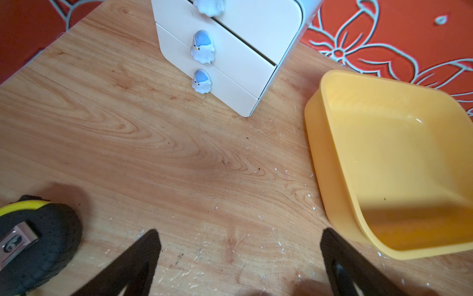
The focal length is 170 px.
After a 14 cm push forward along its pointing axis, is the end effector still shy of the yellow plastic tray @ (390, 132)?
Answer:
yes
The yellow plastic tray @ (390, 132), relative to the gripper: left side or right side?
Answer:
right
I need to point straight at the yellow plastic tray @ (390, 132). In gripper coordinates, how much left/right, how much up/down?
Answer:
right 30.8 cm, down 4.4 cm
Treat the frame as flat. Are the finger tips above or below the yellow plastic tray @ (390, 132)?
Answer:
below
